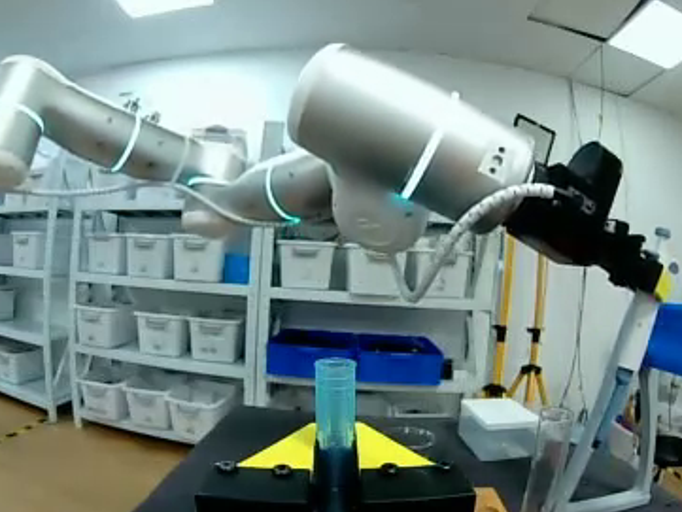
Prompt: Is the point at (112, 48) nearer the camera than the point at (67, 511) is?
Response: nope

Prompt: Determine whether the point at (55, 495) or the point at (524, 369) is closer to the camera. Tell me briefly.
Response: Going with the point at (55, 495).

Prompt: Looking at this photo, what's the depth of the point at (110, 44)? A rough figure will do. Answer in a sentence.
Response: It's 2.3 meters away.

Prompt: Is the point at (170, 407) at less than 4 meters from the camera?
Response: yep

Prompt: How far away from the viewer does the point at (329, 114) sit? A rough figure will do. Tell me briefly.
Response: Depth: 0.3 meters.

